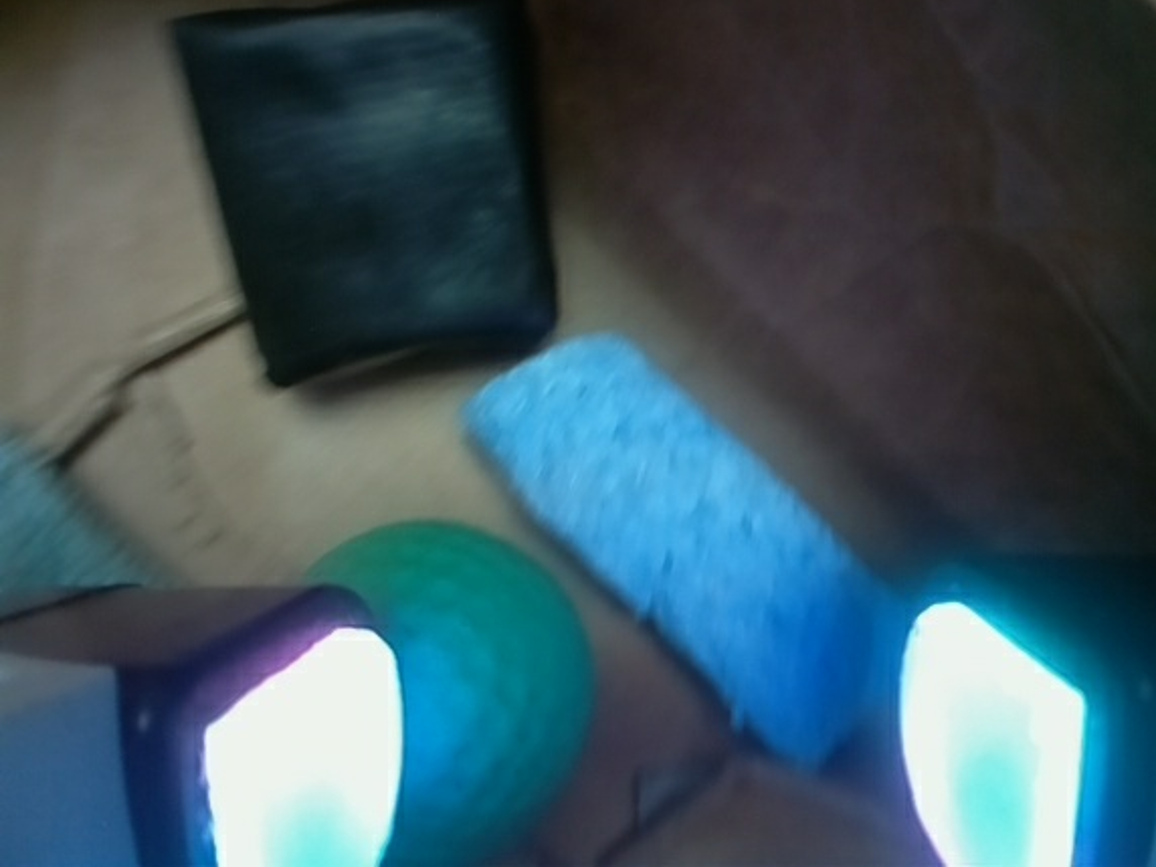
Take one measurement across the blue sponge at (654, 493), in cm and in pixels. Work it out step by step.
True size ~ 7.7 cm
Edges: (528, 362), (863, 710)
Size in pixels = sqrt((863 - 528)**2 + (710 - 362)**2) = 483 px
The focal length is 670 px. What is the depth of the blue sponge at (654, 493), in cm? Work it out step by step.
Distance from the camera = focal length * true size / size in pixels = 670 * 7.7 / 483 = 10.7 cm
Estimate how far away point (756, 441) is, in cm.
10.9
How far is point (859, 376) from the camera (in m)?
0.110
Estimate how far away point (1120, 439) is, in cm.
11.1
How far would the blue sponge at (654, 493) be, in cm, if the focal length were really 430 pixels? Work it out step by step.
Distance from the camera = focal length * true size / size in pixels = 430 * 7.7 / 483 = 6.9 cm
